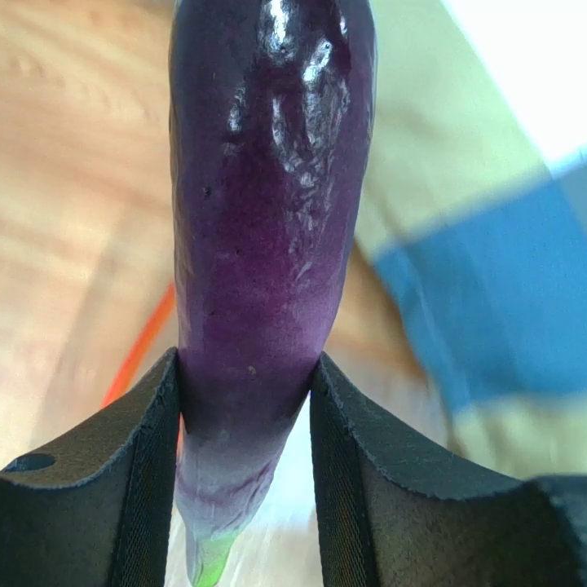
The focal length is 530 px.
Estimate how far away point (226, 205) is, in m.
0.099
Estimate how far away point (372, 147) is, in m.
0.390
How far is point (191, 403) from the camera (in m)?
0.136
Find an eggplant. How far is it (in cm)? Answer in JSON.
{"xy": [273, 58], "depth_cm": 8.3}
